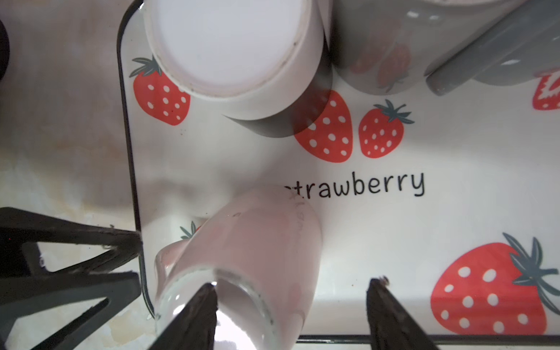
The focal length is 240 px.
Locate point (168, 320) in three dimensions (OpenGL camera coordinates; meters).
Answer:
(-0.044, -0.054, -0.104)

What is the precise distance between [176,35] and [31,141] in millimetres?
248

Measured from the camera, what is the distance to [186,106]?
0.673 ft

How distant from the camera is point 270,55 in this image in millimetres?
88

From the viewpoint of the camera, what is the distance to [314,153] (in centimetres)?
18.9

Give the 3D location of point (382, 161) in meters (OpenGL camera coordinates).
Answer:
(0.077, 0.010, -0.180)

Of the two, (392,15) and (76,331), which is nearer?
(392,15)

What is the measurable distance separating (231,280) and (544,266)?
0.215 m

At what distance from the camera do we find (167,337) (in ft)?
0.235

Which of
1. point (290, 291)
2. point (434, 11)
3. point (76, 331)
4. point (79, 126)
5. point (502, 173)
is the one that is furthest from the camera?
point (79, 126)

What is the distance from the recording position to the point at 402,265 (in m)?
0.185

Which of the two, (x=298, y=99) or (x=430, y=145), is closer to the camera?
(x=298, y=99)

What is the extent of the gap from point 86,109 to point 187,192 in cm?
12.3

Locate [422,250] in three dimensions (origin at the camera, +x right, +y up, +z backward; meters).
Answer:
(0.107, -0.052, -0.181)

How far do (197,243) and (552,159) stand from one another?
0.231 metres

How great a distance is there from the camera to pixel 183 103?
8.09 inches

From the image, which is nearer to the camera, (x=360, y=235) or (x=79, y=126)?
(x=360, y=235)

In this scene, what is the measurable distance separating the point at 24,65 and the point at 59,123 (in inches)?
2.56

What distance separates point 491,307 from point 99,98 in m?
0.354

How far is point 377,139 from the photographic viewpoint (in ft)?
0.587

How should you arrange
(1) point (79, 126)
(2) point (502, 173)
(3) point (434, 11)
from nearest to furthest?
1. (3) point (434, 11)
2. (2) point (502, 173)
3. (1) point (79, 126)

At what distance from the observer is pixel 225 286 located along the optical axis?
97 mm

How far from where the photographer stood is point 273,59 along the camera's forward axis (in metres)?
0.088
